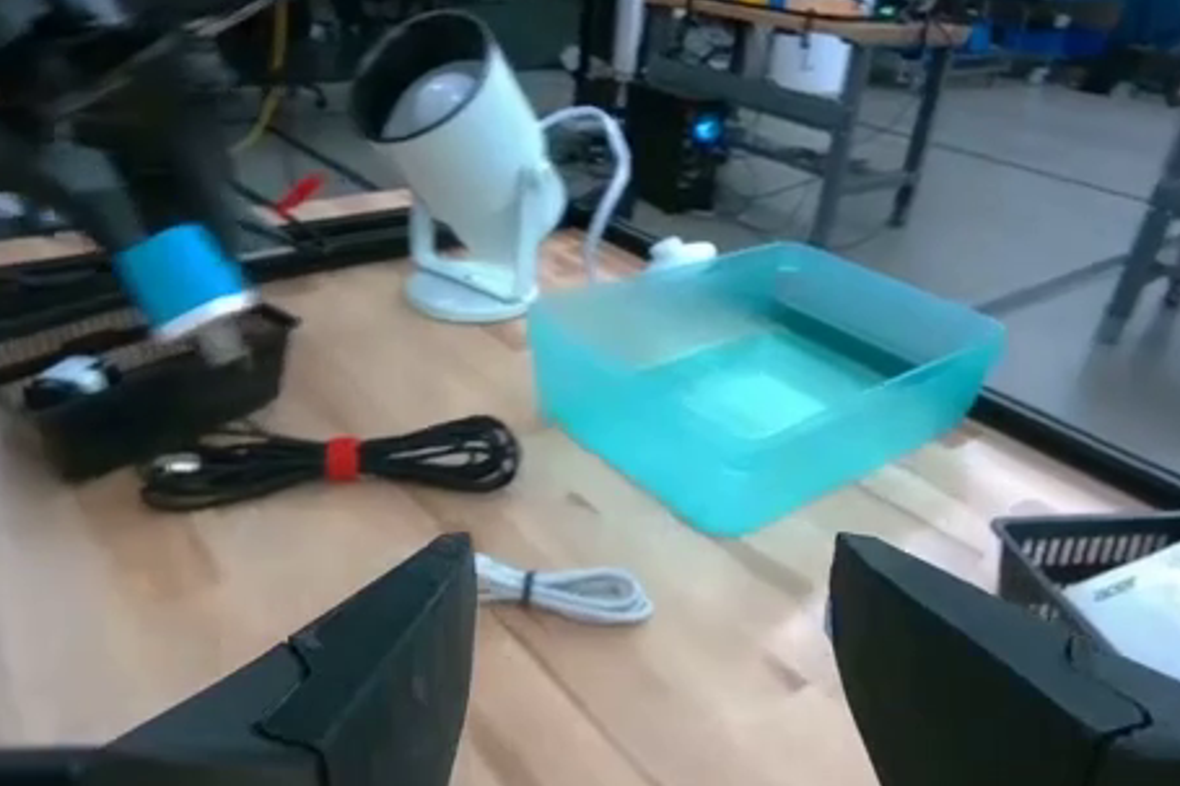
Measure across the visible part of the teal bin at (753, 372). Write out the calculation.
Real size ≈ 28.0 cm
Edge pixels: (570, 431), (1002, 333)
Size in the image = √((1002 - 570)² + (431 - 333)²) = 443 px
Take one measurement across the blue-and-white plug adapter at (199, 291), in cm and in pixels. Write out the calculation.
Real size ≈ 4.1 cm
Edge pixels: (148, 325), (239, 266)
Size in the image = √((239 - 148)² + (325 - 266)²) = 108 px
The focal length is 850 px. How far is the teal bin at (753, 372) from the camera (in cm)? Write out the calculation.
Depth = focal length × real size / size in the image = 850 × 28.0 / 443 = 53.7 cm
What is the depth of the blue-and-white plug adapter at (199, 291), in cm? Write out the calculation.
Depth = focal length × real size / size in the image = 850 × 4.1 / 108 = 32.3 cm
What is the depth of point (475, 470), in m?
0.45
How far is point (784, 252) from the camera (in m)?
0.64
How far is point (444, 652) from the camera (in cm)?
8.8
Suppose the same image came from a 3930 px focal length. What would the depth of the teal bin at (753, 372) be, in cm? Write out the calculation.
Depth = focal length × real size / size in the image = 3930 × 28.0 / 443 = 248.4 cm
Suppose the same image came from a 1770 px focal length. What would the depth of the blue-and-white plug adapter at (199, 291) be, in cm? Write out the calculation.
Depth = focal length × real size / size in the image = 1770 × 4.1 / 108 = 67.2 cm
